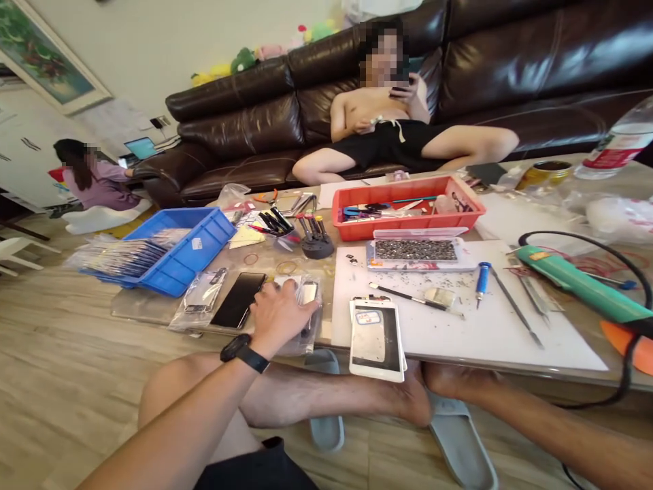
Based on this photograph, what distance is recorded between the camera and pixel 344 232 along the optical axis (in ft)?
1.682

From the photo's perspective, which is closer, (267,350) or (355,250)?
(267,350)

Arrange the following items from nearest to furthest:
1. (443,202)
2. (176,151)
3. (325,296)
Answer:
(325,296) < (443,202) < (176,151)

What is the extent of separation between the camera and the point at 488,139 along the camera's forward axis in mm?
747

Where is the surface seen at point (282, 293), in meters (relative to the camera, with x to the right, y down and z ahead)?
(-0.080, 0.116, 0.375)

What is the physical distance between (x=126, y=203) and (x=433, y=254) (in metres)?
2.200

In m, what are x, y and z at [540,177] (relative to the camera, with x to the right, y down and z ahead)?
(0.454, -0.192, 0.521)

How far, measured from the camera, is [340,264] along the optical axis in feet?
1.585

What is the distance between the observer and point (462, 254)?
438 millimetres

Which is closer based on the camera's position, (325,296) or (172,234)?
(325,296)

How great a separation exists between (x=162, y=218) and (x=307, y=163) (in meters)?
0.622

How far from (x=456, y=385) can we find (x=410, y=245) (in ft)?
1.181

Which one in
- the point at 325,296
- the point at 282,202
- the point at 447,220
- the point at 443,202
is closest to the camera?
the point at 325,296

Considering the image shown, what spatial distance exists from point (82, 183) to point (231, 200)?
150.7 centimetres

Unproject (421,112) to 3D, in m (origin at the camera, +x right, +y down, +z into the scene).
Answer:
(0.433, -0.811, 1.054)

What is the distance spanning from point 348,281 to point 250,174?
1.075 meters

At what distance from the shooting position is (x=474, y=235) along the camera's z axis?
19.69 inches

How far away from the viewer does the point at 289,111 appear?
1250 millimetres

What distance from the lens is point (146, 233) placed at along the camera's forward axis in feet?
2.025

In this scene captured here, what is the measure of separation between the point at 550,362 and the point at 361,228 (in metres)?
0.378

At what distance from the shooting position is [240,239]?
2.061 feet

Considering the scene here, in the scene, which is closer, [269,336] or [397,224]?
[269,336]

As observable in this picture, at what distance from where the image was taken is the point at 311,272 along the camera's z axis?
1.566ft
